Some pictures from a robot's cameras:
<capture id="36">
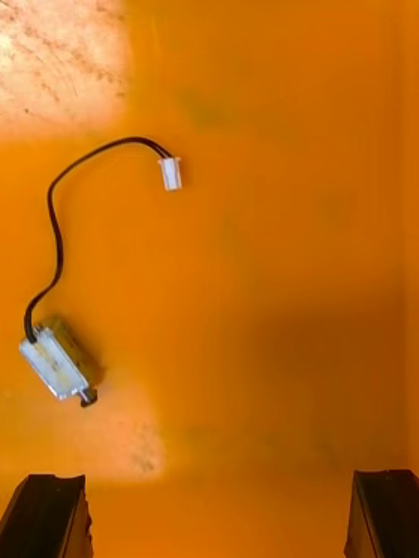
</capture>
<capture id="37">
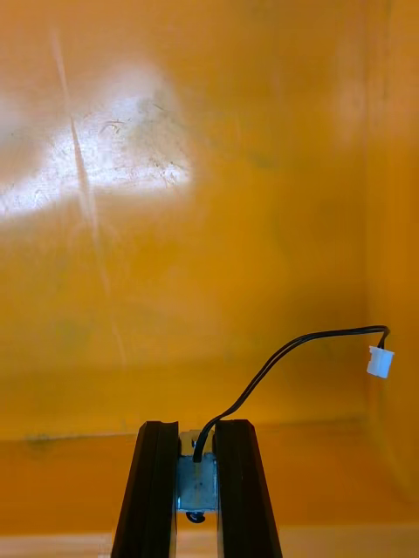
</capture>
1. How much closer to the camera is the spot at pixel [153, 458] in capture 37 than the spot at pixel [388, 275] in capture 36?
8.5 centimetres
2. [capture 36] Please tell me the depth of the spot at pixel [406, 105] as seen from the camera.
15.1 centimetres
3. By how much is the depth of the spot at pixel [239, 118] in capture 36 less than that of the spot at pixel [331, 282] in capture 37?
4.2 centimetres
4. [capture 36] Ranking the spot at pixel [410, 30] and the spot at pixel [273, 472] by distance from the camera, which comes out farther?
the spot at pixel [273, 472]
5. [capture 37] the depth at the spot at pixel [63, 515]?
18.7 centimetres
